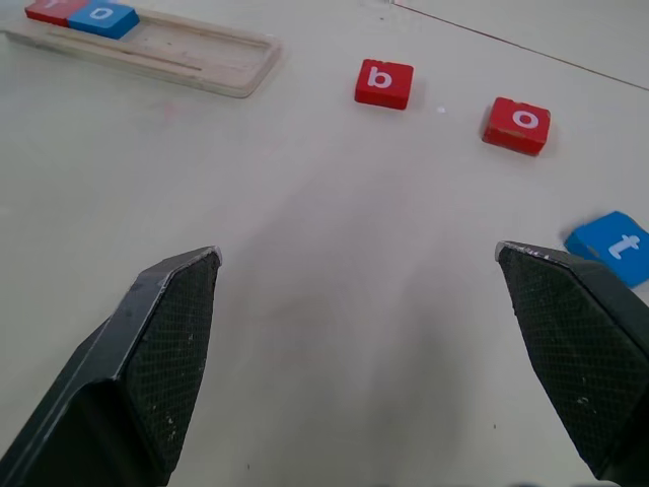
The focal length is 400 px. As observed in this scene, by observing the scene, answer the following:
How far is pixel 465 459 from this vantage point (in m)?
0.118

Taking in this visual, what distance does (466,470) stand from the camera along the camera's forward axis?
0.116 meters

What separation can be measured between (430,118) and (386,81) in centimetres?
3.2

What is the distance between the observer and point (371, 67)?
22.5 cm

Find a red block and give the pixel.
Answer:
(48, 9)

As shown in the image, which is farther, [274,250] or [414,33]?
[414,33]

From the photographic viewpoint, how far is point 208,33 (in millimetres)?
250

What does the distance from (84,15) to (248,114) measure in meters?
0.137

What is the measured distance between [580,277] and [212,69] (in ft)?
0.721

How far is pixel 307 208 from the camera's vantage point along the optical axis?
17.5cm

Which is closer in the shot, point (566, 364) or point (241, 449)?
point (566, 364)

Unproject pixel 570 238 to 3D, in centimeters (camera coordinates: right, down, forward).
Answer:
(10.6, -0.2, 16.8)

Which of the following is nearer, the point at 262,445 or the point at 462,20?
the point at 262,445

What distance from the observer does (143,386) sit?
0.199ft

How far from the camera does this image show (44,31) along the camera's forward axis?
242 millimetres

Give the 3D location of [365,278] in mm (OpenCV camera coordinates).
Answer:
(18, 14, 156)

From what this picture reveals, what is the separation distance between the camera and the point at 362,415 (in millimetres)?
127

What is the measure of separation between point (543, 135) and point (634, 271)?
3.09 inches
